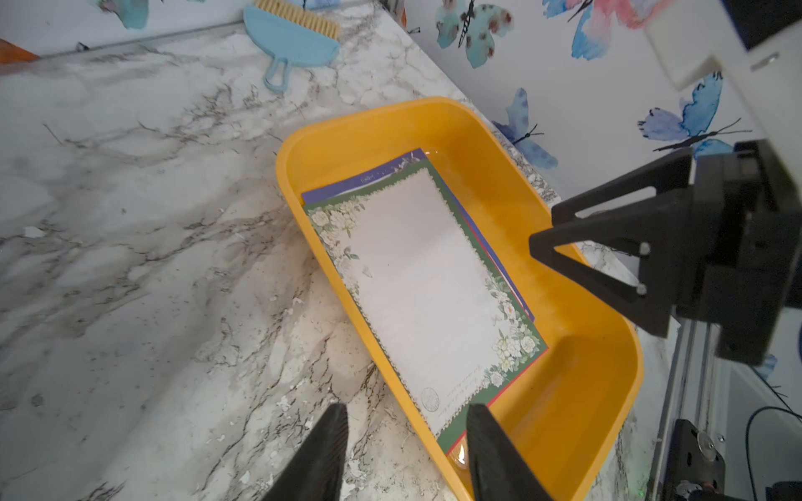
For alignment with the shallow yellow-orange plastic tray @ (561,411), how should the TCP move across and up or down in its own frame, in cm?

right: 15.4 / down: 16.6

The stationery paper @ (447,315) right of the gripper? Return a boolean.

true

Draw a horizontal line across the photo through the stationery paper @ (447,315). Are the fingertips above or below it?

below

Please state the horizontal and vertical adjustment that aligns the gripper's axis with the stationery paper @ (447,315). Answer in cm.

right: 4.5 / down: 9.8

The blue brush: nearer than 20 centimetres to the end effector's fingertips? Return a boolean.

false

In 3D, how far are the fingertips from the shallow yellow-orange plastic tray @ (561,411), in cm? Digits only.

25.6

